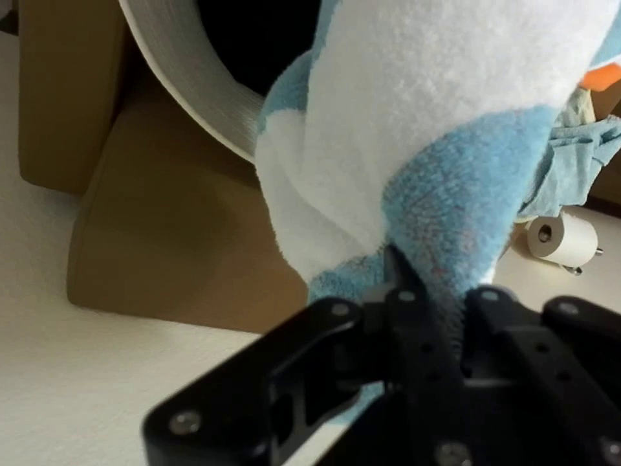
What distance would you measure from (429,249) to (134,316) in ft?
1.755

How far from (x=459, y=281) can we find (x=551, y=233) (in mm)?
1073

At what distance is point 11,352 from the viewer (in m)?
0.513

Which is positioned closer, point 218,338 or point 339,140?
point 339,140

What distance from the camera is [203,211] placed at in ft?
1.852

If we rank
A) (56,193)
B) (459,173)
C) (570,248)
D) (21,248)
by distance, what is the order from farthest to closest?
(570,248)
(56,193)
(21,248)
(459,173)

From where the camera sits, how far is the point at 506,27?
12.9cm

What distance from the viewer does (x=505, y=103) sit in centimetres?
13.2

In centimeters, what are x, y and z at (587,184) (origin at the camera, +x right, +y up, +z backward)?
(41.8, 7.3, -69.4)

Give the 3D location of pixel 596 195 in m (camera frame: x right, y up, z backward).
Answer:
(1.010, 0.134, -1.621)

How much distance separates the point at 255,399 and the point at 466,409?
39 millimetres

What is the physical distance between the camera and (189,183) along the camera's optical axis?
1.888 ft

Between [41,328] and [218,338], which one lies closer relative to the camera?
[41,328]

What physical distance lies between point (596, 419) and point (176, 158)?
569 millimetres

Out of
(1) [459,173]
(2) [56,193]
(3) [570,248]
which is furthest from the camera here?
(3) [570,248]

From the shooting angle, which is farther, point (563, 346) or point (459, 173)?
point (459, 173)

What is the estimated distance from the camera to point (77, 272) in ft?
1.785

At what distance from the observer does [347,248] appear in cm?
16.4

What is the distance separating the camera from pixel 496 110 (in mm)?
132

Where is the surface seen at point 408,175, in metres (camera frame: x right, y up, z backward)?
(0.029, 0.017, -0.139)

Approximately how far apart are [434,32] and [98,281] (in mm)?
514

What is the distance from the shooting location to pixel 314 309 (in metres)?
0.122
